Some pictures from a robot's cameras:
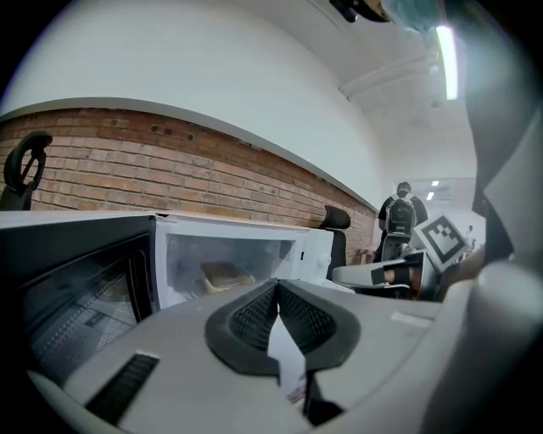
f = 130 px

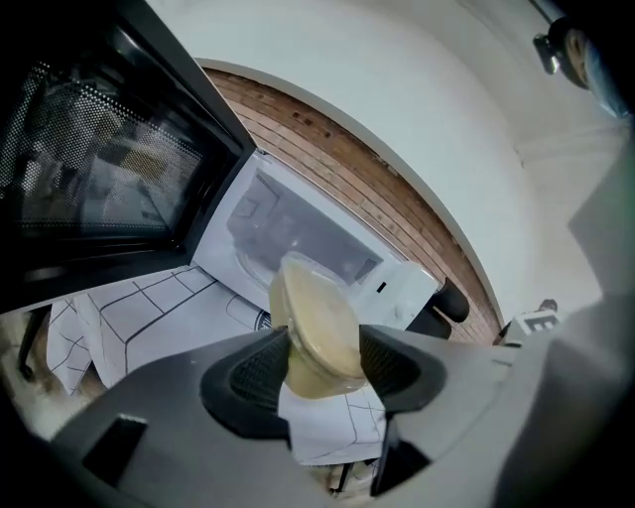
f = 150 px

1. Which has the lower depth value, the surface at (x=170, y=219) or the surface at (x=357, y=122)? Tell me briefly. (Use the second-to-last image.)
The surface at (x=170, y=219), I think.
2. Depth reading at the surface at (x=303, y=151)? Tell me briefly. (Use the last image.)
Somewhere near 62.4cm.
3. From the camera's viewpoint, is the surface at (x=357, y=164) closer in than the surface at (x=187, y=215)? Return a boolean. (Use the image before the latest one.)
false
